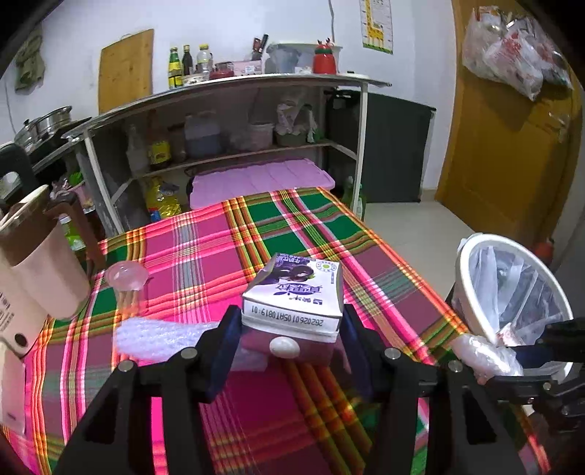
**Question:** what's the real distance the point at (246, 309) to the plaid tablecloth at (205, 255)
**Answer:** 13.8cm

**Question:** How far apart, point to point, are the point at (246, 323) and the bin at (471, 292)?
**Answer:** 21.1cm

**Question:** What's the spatial distance between the point at (282, 84) and the purple milk carton at (296, 296)?
**Answer:** 81.0cm

**Question:** what is distance of the point at (282, 84) to the camera
**Answer:** 64.0cm

**Question:** The purple milk carton at (296, 296) — depth?
**Answer:** 11.3cm

**Question:** What's the range from the camera to the plaid tablecloth at (205, 255)?
**Answer:** 22.8cm

**Question:** does the point at (342, 411) sit closer to the lens than the bin at (471, 292) does
Answer yes or no.
**Answer:** yes

